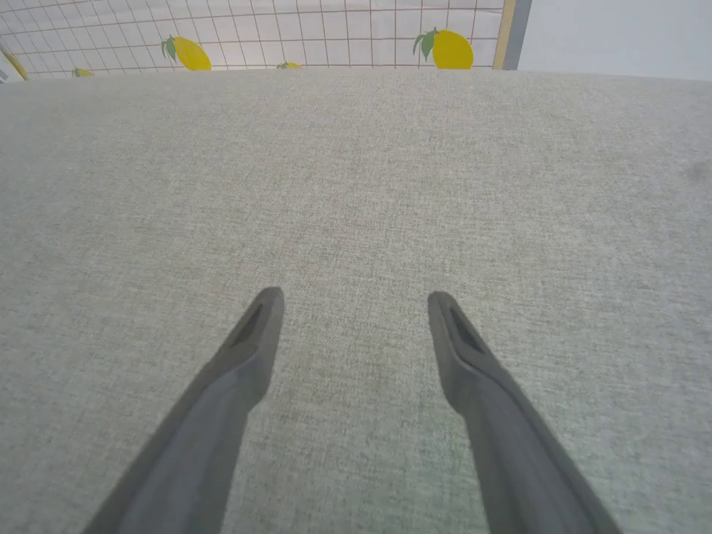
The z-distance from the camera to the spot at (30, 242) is 17.9 cm.
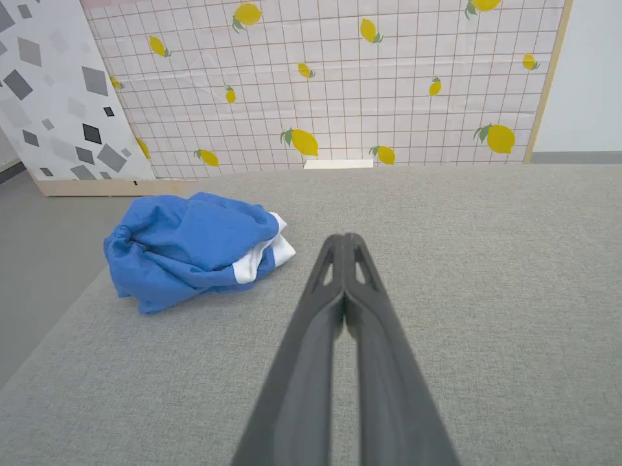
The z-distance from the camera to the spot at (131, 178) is 117.4 cm.
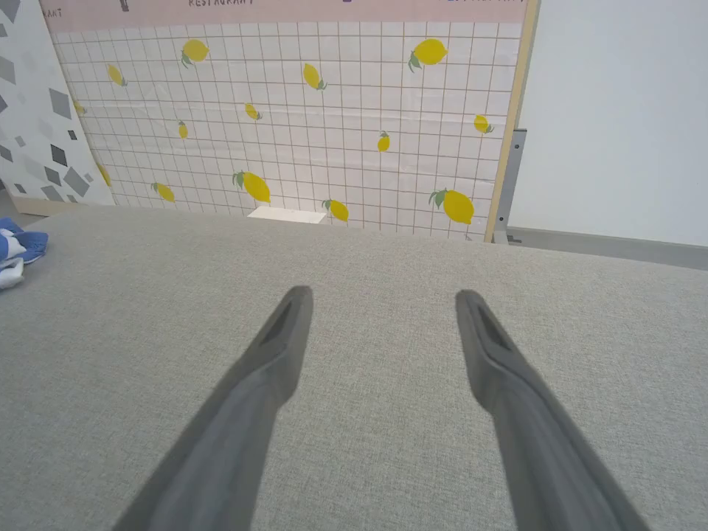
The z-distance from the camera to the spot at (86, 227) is 53.2 cm.
